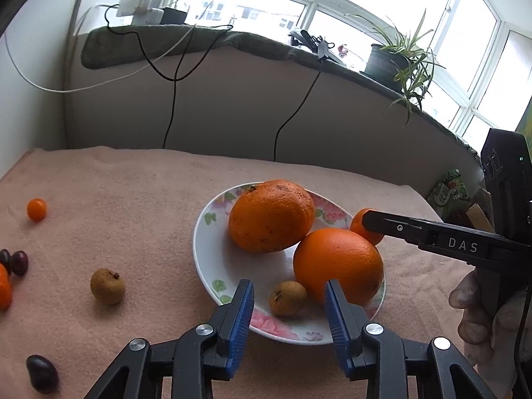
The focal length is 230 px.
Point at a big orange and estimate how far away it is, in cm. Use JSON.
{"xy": [330, 254], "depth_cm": 16.2}
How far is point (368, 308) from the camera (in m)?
0.18
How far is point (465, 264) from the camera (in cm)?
34.5
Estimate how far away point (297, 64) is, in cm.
37.2
